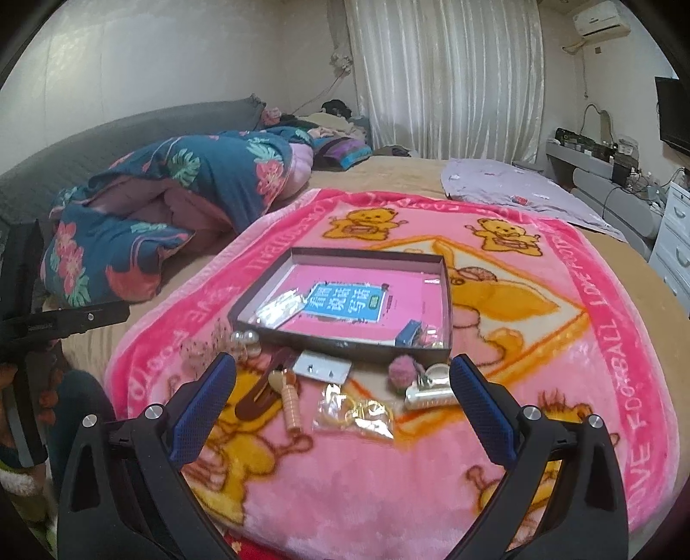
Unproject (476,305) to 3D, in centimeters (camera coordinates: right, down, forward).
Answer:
(21.3, 3.5, 38.2)

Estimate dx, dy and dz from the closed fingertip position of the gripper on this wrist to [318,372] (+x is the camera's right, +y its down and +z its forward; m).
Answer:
(-0.029, 0.066, 0.162)

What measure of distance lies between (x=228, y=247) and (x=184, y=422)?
596mm

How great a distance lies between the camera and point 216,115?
1.417 metres

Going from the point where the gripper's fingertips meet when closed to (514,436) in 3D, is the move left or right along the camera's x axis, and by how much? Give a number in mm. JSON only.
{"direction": "right", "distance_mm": 51}

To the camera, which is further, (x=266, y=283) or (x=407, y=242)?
(x=407, y=242)

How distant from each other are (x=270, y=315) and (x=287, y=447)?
201 mm

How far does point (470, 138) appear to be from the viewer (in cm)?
216.3

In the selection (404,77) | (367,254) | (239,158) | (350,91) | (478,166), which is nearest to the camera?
(367,254)

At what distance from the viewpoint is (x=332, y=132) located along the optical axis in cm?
193.8

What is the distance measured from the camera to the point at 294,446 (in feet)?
0.730

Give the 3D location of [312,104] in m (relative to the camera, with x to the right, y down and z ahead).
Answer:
(-0.327, -1.950, 2.385)

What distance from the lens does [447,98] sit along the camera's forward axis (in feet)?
6.522

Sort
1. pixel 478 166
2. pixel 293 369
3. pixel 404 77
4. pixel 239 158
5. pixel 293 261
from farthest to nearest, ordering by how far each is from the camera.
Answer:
pixel 404 77 → pixel 478 166 → pixel 239 158 → pixel 293 261 → pixel 293 369

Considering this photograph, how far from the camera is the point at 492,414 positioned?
6.9cm

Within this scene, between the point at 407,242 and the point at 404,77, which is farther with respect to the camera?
the point at 404,77

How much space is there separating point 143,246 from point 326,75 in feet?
9.163

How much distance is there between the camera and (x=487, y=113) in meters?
1.948

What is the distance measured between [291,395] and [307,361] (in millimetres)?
54

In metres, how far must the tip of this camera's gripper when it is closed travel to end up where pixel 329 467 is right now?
0.156

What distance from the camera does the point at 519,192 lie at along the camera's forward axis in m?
0.866

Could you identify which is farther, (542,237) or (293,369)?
(542,237)

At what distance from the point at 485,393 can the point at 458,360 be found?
24mm

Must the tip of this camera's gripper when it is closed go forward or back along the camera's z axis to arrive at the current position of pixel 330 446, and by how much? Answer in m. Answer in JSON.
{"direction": "forward", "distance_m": 0.092}

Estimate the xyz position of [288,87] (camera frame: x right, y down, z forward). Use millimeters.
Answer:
(-605, -2208, 2332)

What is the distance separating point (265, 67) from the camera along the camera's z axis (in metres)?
1.901

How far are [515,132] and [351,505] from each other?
3057 mm
